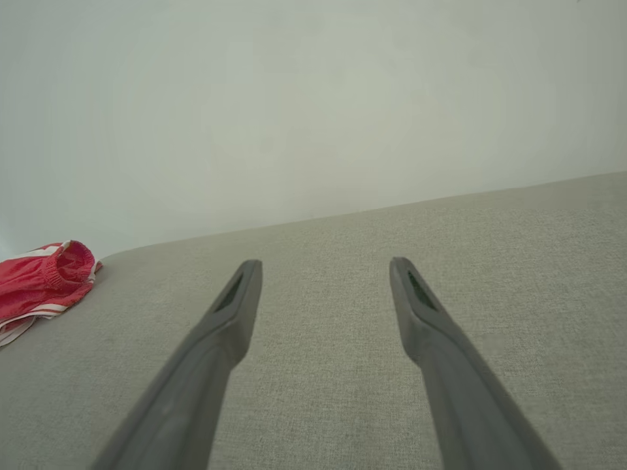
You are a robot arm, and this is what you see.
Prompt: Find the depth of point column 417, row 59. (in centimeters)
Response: Somewhere near 50.4 centimeters.

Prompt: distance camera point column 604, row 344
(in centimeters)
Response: It's 18.5 centimeters away.

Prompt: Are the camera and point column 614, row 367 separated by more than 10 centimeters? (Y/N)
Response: Y

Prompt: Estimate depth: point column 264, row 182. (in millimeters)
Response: 685 millimeters, roughly.

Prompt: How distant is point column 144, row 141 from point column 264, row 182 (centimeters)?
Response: The distance is about 27.8 centimeters.

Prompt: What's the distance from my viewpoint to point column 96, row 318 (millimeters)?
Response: About 407 millimeters.

